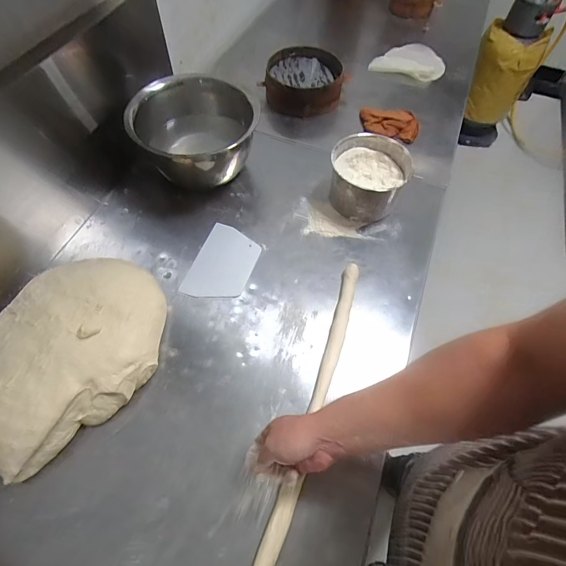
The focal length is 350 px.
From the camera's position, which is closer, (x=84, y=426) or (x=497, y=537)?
(x=497, y=537)

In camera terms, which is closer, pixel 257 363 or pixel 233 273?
pixel 257 363

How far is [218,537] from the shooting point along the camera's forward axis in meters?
0.512

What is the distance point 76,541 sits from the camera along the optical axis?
20.03 inches

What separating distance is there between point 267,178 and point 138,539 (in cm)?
79.9

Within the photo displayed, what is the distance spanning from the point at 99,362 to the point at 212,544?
0.321 metres

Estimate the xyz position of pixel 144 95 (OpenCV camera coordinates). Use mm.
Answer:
(-307, -414, 777)

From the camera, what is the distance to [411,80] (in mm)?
1193

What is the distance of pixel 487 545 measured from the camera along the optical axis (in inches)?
10.96

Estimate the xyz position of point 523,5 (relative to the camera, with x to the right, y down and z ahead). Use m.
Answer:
(1.280, -1.476, 1.870)

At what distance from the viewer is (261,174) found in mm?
941

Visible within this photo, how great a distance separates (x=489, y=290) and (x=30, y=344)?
1.971 m

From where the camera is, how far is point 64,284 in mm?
641

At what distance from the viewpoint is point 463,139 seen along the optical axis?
2320mm

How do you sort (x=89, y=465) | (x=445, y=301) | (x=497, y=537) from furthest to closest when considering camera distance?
(x=445, y=301) → (x=89, y=465) → (x=497, y=537)

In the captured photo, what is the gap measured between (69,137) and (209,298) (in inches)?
23.09

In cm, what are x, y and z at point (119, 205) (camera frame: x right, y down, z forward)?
(-39.0, -18.3, 83.6)

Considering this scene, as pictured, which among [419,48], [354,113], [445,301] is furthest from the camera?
[445,301]

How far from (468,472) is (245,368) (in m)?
0.376

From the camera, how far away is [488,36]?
6.459 feet

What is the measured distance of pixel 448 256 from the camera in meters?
1.963

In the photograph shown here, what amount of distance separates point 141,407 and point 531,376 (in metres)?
0.565

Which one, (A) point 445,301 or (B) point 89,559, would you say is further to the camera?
(A) point 445,301
